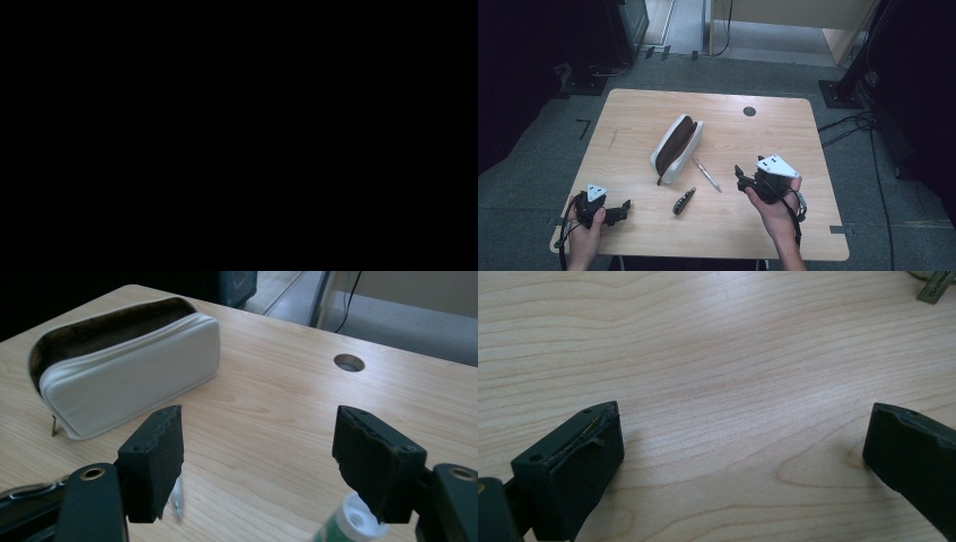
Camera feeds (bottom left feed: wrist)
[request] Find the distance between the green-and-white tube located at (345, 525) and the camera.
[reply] 14.3 cm
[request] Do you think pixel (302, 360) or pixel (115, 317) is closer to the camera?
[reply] pixel (115, 317)
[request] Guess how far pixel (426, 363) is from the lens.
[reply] 40.8 cm
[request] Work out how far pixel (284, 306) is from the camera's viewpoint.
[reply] 202.4 cm
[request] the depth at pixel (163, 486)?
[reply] 7.6 cm
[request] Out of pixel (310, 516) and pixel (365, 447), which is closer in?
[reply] pixel (365, 447)
